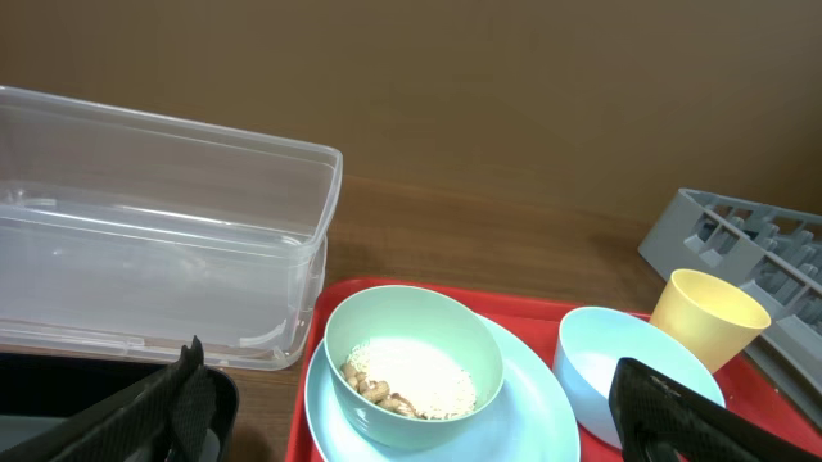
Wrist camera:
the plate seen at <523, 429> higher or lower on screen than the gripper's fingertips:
lower
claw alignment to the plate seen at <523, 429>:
right 7.5 centimeters, down 17.0 centimeters
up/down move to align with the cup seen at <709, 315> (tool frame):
down 12.6 centimeters
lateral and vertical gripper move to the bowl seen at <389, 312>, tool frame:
left 1.7 centimeters, down 12.6 centimeters
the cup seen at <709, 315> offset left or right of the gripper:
right 23.0 centimeters
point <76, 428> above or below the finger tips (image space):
below
